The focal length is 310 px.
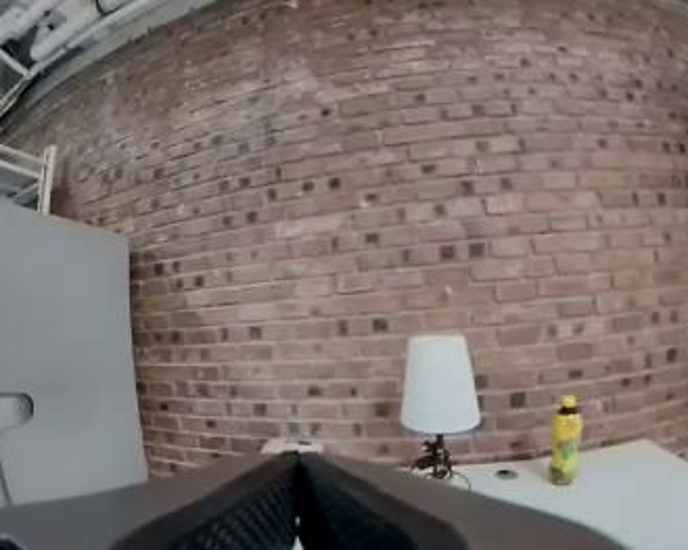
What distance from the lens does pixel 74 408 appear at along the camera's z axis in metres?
0.608

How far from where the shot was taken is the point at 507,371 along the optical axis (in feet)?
2.603

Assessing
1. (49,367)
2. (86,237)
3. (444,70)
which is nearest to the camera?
(49,367)

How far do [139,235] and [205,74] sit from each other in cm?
65.8

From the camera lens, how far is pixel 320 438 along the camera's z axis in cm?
83.5

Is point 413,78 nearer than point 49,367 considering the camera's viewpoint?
No

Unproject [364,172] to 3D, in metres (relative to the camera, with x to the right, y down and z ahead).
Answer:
(0.063, -0.295, 0.894)

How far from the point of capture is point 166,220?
96.9 cm

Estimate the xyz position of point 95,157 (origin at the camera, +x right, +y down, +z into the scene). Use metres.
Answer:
(-1.033, -0.516, 1.057)

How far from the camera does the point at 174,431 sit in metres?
0.896

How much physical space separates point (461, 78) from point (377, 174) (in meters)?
0.427

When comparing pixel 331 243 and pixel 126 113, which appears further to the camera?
pixel 126 113

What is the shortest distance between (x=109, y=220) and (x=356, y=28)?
3.757ft

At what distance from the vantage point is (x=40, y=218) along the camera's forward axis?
0.577 meters

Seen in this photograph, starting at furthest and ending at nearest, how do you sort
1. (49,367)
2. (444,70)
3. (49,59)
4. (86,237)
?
(49,59) > (444,70) > (86,237) > (49,367)

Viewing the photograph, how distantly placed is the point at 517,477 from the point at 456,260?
0.584m

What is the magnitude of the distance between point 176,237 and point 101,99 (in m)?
0.886

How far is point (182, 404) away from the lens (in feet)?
2.953

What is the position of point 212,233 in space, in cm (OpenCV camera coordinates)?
(-41.3, -13.7, 93.8)

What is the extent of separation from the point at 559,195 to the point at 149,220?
4.290ft

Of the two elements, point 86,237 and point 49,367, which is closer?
point 49,367

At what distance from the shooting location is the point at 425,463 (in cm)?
62.7

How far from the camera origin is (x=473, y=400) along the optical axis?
56.9cm
